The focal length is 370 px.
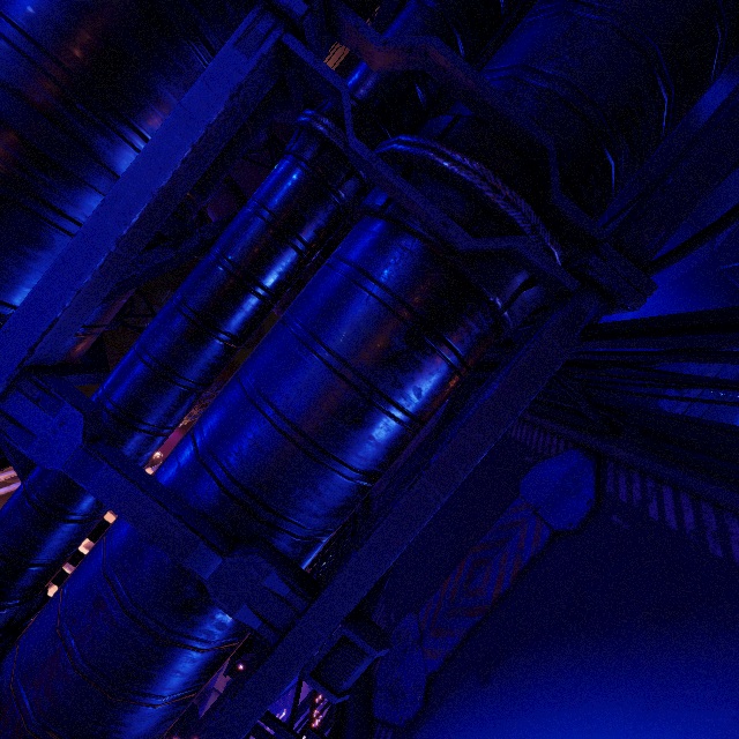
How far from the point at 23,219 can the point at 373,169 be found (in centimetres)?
220

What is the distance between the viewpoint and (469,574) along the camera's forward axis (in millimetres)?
3662

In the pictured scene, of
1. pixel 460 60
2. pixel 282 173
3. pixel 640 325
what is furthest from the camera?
pixel 282 173

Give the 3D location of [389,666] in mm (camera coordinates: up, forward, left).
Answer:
(-2974, 3695, -202)

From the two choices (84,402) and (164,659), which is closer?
(84,402)

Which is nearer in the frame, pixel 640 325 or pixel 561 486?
pixel 640 325

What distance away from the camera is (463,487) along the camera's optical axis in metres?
5.09

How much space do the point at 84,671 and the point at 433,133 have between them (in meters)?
3.97

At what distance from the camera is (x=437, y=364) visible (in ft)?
7.55

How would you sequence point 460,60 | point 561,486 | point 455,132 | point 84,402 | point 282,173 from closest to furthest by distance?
1. point 460,60
2. point 84,402
3. point 455,132
4. point 282,173
5. point 561,486

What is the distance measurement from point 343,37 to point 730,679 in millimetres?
3658

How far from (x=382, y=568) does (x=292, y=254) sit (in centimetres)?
236

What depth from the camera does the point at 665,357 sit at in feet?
5.20

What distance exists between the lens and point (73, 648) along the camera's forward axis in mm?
2320

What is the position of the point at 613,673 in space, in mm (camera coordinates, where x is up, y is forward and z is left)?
(-1705, 2070, -1368)

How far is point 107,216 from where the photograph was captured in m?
1.89

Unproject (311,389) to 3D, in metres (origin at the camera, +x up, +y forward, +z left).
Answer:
(-0.12, 2.21, 0.35)

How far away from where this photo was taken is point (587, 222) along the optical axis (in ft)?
6.27

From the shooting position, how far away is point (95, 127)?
227 cm

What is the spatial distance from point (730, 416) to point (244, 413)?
18.4m

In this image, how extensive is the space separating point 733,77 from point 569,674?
64.9ft

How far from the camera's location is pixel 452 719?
2.72m

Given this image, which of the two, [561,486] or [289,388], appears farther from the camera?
[561,486]
